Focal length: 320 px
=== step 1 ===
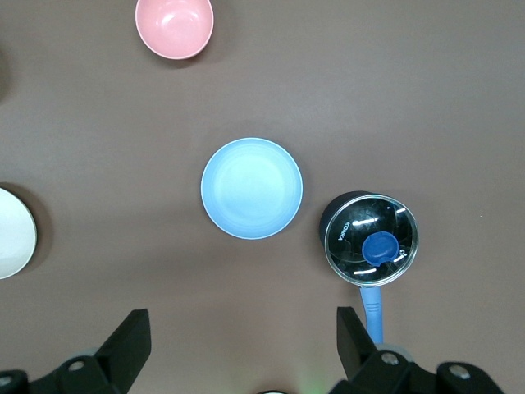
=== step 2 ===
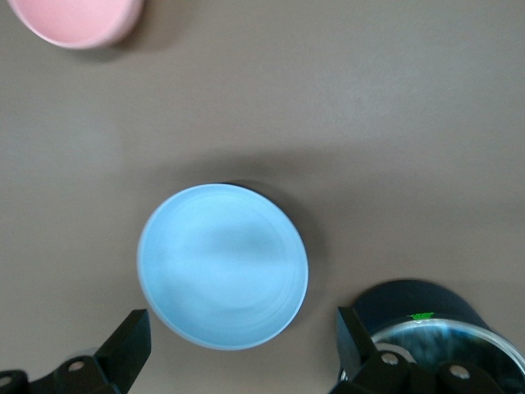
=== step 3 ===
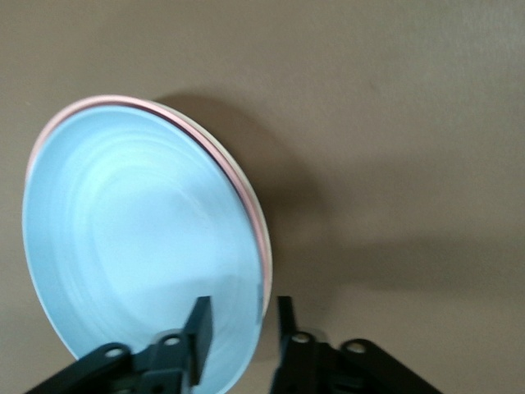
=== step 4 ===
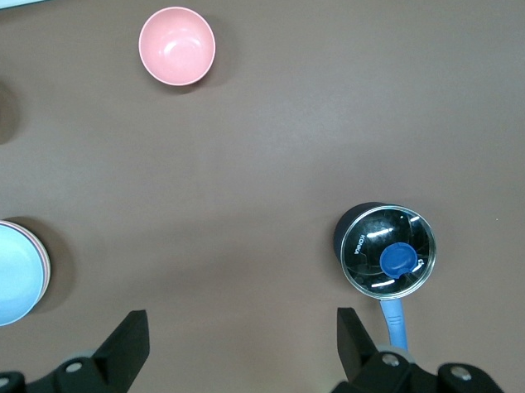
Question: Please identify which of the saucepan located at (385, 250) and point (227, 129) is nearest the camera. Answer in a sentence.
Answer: Pretty sure it's the saucepan located at (385, 250).

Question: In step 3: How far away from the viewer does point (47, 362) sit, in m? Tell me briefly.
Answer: Roughly 0.319 metres from the viewpoint.

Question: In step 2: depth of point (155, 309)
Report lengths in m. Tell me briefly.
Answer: Depth: 0.384 metres.

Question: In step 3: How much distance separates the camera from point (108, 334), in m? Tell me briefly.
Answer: Roughly 0.218 metres from the viewpoint.

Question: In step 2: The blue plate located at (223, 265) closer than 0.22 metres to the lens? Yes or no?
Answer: no

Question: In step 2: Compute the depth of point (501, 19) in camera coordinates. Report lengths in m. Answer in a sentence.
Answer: The camera is 0.290 metres from point (501, 19).

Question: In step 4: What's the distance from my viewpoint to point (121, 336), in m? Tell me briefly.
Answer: Close to 0.124 metres.

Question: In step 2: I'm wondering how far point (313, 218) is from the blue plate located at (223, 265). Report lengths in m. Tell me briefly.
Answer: About 0.125 metres apart.

